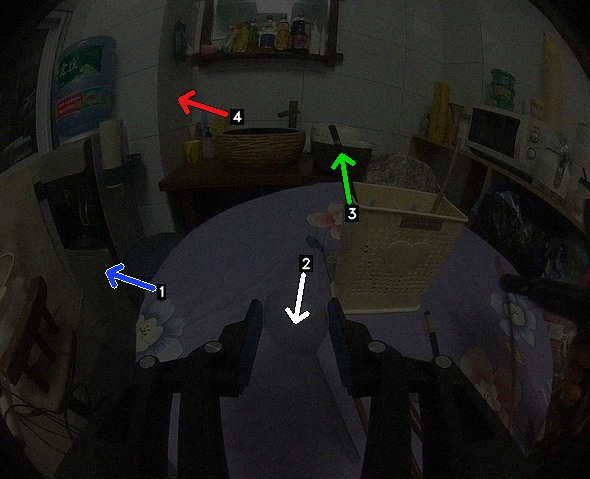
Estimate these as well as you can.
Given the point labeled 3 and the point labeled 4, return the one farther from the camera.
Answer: the point labeled 4
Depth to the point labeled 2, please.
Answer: around 0.116 metres
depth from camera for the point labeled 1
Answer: around 0.665 metres
